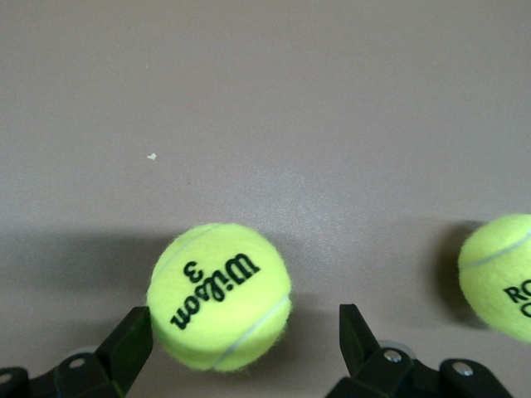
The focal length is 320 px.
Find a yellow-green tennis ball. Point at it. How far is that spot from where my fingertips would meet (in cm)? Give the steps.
Where the fingertips would meet: pixel (246, 317), depth ~ 16.4 cm
Yellow-green tennis ball: pixel (494, 257), depth ~ 16.4 cm
Forward = object depth - fingertip depth = 16.4 - 16.4 = 0.0 cm
Right of the fingertips ~ 12.8 cm
Down from the fingertips ~ -3.0 cm
Total distance = sqrt(forward**2 + right**2 + down**2) = sqrt(0.0**2 + 12.8**2 + (-3.0)**2) = 13.1 cm
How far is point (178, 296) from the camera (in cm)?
14.3
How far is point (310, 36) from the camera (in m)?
0.212
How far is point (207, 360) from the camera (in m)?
0.139
